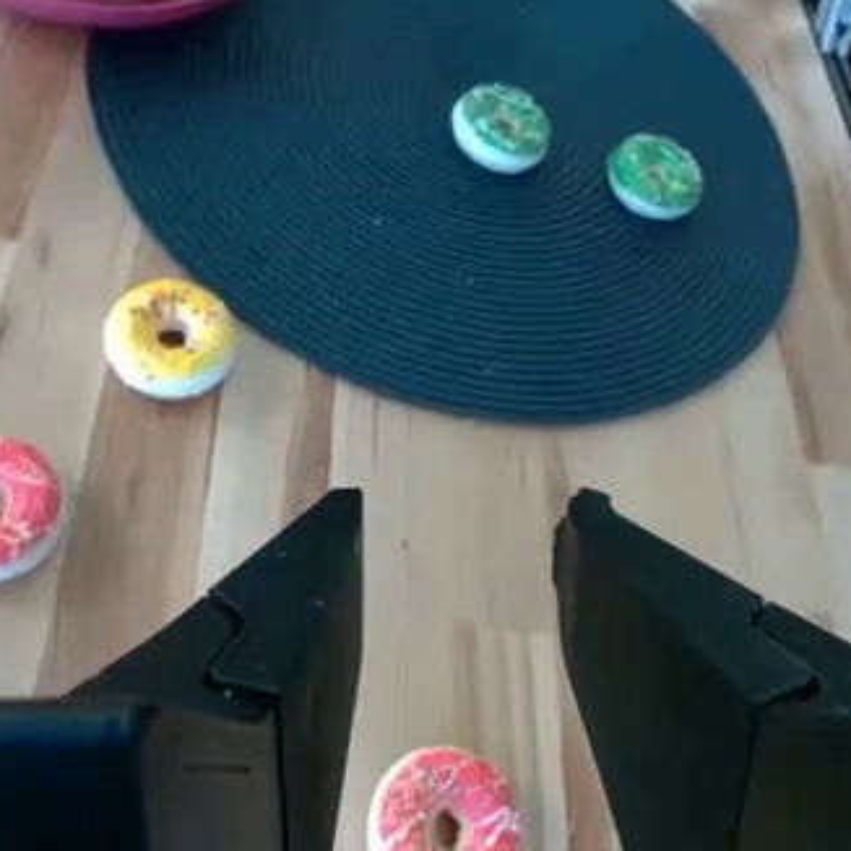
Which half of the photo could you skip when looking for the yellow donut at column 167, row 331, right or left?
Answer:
right
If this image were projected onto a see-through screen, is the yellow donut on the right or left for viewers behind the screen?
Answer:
right
